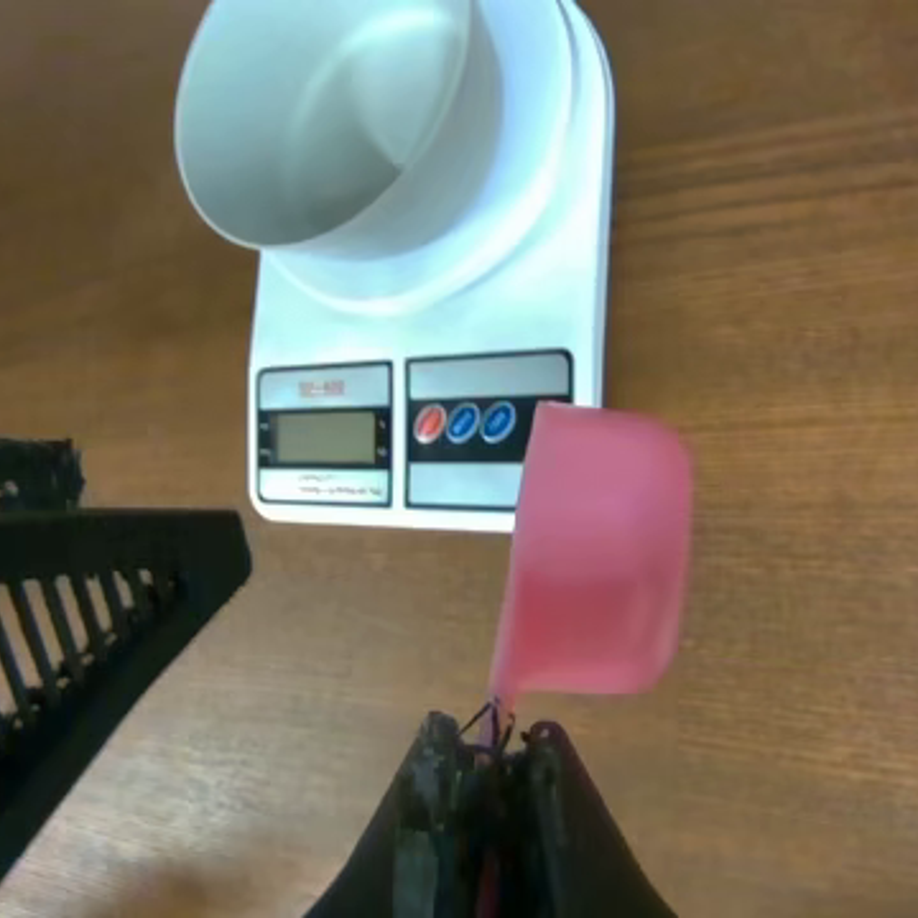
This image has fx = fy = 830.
Is the pink scoop at 603,511 wider than 0.01 meters across? -> yes
As the image shows it, is the scale at 416,348 left or right of the pink scoop at 603,511? -> left
Which way in the image, up or down, should the robot move the scale at 416,348 to put it at the pink scoop at 603,511? -> down
